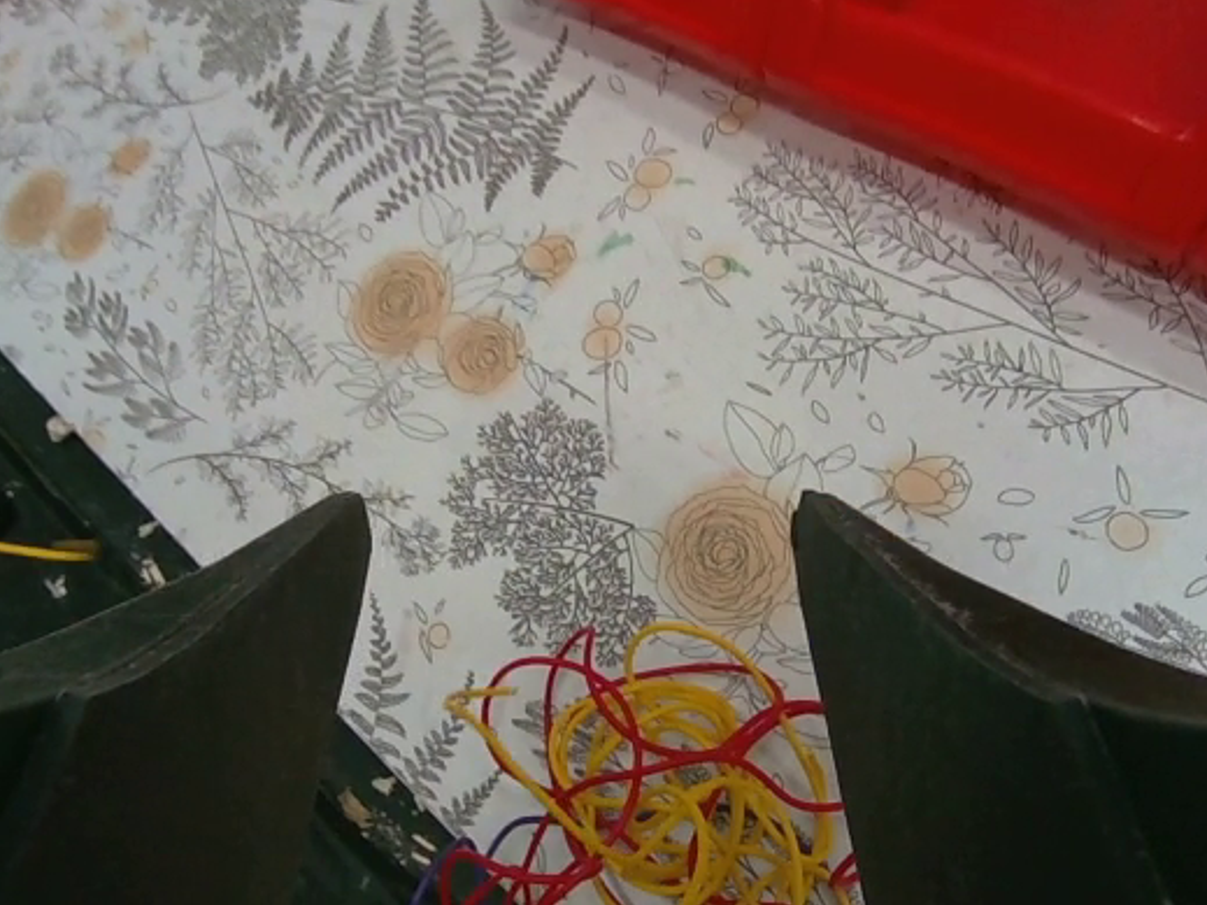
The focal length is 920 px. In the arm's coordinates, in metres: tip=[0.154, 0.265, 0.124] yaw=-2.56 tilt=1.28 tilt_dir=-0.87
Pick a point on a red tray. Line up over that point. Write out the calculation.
Red tray: pixel (1075, 15)
Going straight down, the gripper lands at: (730, 615)
Offset right in the picture ≈ 0.113 m
Offset up in the picture ≈ 0.165 m
Picture right, in the arm's axes = (cos(yaw), sin(yaw)) = (cos(-2.56), sin(-2.56)) = (-0.836, -0.549)
Picture up, in the arm's axes = (-sin(yaw), cos(yaw)) = (0.549, -0.836)
Move = offset right × picture right + offset up × picture up = 0.113 × (-0.836, -0.549) + 0.165 × (0.549, -0.836) = (-0.004, -0.200) m
New position = tip + move = (0.154, 0.265) + (-0.004, -0.200) = (0.150, 0.065) m
Length of the move = √((-0.004)² + (-0.200)²) = 0.200 m
Already lined up (within 0.02 m)? 0.200 ≥ 0.02, so no
